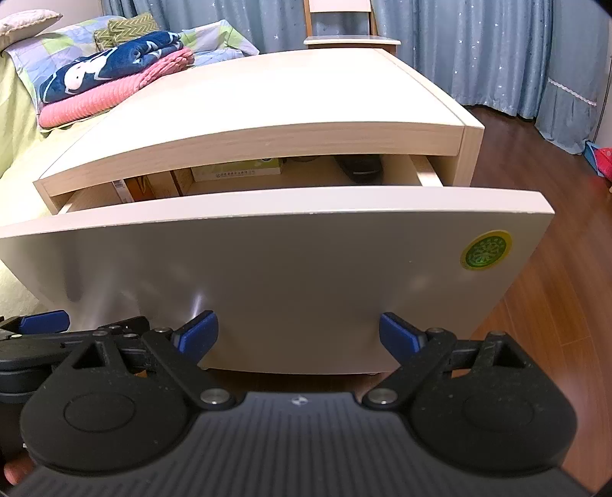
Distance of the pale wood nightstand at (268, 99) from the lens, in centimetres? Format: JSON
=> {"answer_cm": 19.9}
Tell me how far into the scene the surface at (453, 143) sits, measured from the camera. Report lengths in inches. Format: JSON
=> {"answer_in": 6.1}
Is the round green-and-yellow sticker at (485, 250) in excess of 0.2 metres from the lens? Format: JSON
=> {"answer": false}
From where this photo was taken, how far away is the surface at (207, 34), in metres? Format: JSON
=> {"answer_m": 1.111}
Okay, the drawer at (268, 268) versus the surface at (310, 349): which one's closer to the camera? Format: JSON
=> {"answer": "drawer at (268, 268)"}
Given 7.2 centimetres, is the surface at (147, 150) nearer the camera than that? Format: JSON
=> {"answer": false}
